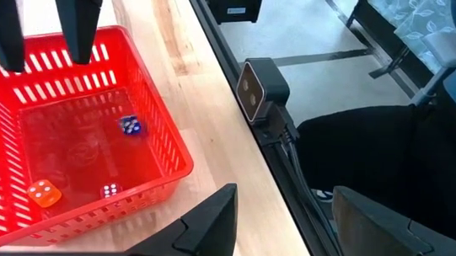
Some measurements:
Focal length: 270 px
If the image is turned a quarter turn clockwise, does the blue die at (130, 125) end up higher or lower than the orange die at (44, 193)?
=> Lower.
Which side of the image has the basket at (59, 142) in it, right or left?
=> Left.
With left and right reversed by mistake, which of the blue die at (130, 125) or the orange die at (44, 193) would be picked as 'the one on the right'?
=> The orange die.
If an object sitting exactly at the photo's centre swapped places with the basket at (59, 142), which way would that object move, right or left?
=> Left.
